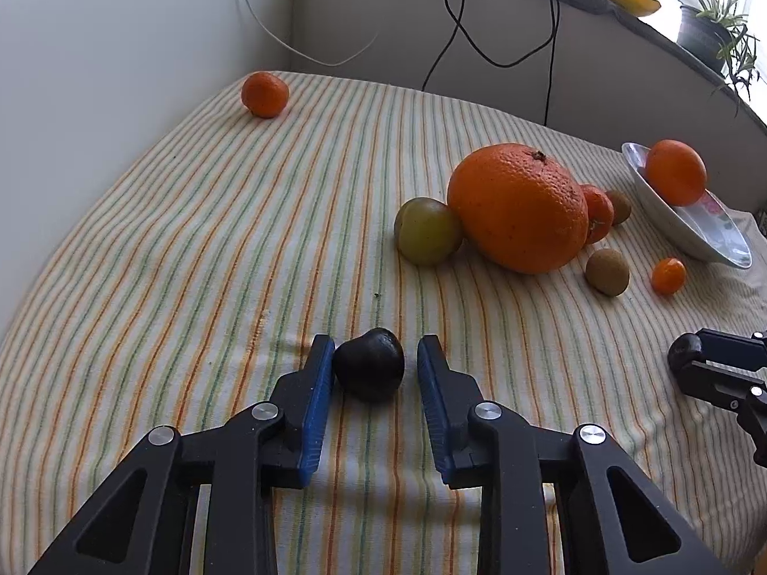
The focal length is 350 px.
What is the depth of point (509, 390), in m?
0.121
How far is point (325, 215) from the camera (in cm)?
17.7
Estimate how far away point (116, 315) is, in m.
0.116
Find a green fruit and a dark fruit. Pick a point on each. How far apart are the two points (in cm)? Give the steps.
Green fruit: at (426, 230), depth: about 15.1 cm
Dark fruit: at (369, 363), depth: about 10.7 cm
Offset across the image: about 5.1 cm
Depth offset = 15.1 - 10.7 = 4.4 cm
Straight-line distance = sqrt(offset across the image^2 + depth offset^2) = sqrt(5.1^2 + 4.4^2) = 6.7 cm
